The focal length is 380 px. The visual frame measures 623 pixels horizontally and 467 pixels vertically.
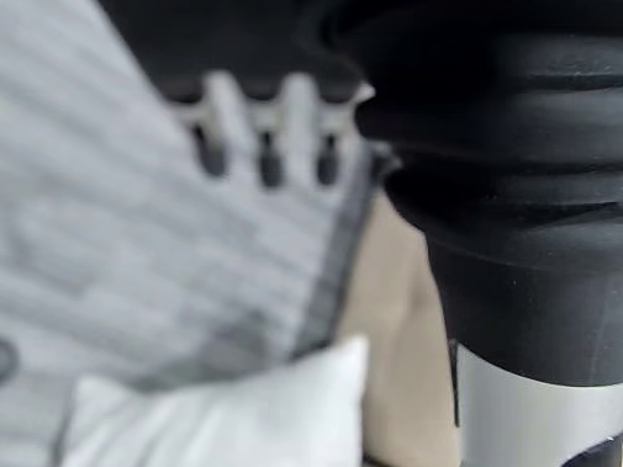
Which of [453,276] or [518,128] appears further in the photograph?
[453,276]

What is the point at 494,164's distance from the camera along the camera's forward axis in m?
0.063

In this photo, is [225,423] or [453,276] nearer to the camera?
[453,276]

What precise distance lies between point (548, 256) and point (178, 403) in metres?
0.407

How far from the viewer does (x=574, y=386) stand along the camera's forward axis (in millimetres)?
76

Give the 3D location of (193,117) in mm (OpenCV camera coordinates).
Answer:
(-36, -36, 122)

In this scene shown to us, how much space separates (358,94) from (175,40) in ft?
0.173

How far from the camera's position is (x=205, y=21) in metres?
0.076

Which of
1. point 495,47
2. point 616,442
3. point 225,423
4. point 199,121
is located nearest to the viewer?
point 495,47

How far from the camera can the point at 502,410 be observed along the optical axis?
0.087 m

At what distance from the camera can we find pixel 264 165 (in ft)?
0.559

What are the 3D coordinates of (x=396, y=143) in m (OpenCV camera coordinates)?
(0.016, -0.017, 0.075)

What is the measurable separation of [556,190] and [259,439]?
352 mm

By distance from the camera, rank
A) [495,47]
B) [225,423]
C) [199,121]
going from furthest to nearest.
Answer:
[225,423], [199,121], [495,47]

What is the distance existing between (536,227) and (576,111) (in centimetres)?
1.8

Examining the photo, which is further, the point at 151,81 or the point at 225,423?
the point at 225,423

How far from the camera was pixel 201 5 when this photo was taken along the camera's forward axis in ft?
0.236

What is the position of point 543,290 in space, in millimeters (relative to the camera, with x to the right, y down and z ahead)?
(43, 11, 71)

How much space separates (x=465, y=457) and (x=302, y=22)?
0.370ft

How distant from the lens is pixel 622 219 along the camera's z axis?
6.1cm

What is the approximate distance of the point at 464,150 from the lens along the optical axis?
6.3 centimetres

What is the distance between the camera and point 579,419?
0.078 metres

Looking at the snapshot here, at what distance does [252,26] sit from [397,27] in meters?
0.031
